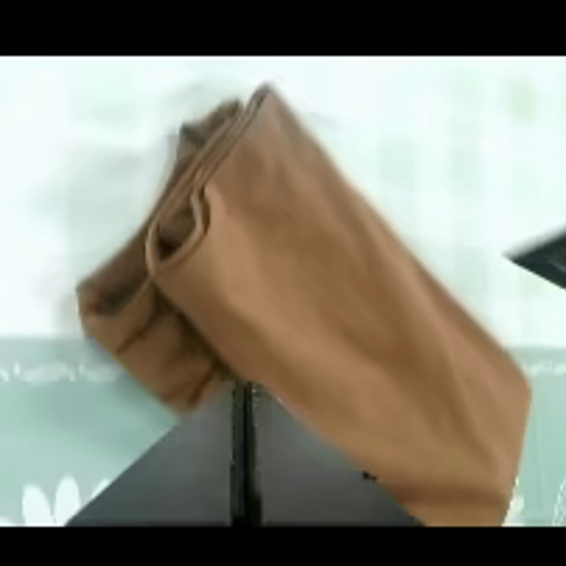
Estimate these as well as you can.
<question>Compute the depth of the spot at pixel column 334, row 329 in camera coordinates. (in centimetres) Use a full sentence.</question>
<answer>The depth of the spot at pixel column 334, row 329 is 40.6 centimetres.</answer>
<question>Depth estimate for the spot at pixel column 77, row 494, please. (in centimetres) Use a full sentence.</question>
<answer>Looking through the camera, the spot at pixel column 77, row 494 is about 34.6 centimetres away.</answer>
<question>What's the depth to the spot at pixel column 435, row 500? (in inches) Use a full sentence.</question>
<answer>The distance from the camera to the spot at pixel column 435, row 500 is 17.3 inches.</answer>
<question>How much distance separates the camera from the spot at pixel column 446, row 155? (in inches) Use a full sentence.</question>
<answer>The range from the camera to the spot at pixel column 446, row 155 is 21.4 inches.</answer>
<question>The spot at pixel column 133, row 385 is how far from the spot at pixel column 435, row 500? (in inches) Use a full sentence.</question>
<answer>The spot at pixel column 435, row 500 and the spot at pixel column 133, row 385 sit about 8.4 inches from each other.</answer>
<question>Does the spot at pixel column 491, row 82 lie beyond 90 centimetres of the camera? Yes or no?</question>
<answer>no</answer>
